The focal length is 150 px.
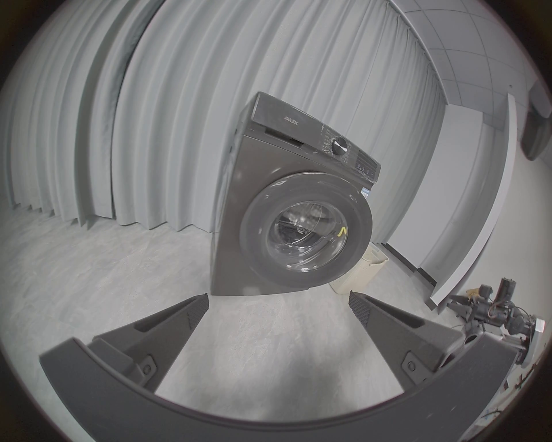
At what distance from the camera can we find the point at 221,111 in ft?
2.27

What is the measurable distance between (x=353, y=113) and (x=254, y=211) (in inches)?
44.14

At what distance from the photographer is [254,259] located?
1.747 ft

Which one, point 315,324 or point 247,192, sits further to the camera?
point 315,324

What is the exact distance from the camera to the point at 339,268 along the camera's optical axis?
0.57 metres

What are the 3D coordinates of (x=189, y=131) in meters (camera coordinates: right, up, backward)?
(-0.466, 0.487, -0.670)

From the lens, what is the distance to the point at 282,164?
42.6cm

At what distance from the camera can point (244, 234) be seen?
477 mm

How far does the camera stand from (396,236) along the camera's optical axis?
206.2cm

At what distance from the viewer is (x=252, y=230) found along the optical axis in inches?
18.49

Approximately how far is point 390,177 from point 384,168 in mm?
214

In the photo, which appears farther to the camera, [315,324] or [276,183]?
[315,324]

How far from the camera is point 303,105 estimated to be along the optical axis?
30.88 inches

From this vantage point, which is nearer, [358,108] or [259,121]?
[259,121]

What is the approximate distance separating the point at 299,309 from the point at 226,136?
106.6 cm

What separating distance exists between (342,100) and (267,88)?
0.57 meters

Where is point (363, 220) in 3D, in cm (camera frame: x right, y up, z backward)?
(30.2, 0.1, -46.4)

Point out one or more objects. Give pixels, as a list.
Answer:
- plain white wall (454,190)
